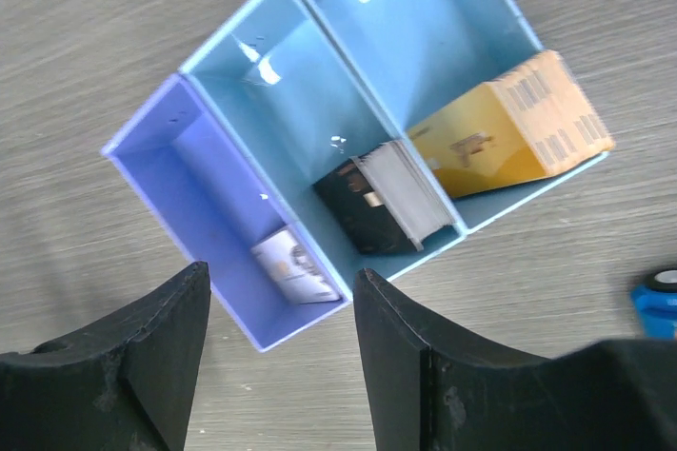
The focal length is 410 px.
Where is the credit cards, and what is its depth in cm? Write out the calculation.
Position in the image: (507, 123)
Edges: (482, 82), (532, 180)
Size in the image = √((532 - 482)² + (180 - 82)²) = 110 px
Real size ≈ 5.5 cm
Distance = focal length × real size / size in the image = 410 × 5.5 / 110 = 20.5 cm
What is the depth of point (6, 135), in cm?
37.1
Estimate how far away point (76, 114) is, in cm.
34.7
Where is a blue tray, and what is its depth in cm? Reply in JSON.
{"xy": [168, 185], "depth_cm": 29.4}
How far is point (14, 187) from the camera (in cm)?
38.4
